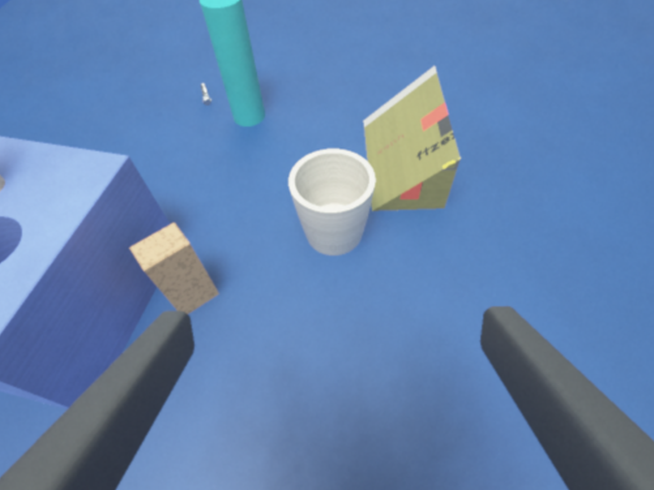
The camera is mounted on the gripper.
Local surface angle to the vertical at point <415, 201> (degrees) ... 0 degrees
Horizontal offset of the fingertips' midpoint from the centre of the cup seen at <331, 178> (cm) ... 10.9 centimetres
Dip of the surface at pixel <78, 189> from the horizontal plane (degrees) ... 0 degrees
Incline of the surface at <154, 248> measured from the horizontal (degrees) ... 0 degrees
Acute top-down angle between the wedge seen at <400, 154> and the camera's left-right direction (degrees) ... 89 degrees
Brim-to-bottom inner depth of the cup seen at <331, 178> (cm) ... 3.9 centimetres
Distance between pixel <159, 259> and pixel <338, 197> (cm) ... 11.3 centimetres
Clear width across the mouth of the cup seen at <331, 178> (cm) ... 4.0 centimetres
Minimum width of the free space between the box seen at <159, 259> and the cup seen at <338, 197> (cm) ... 5.6 centimetres
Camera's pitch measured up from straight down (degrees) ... 35 degrees
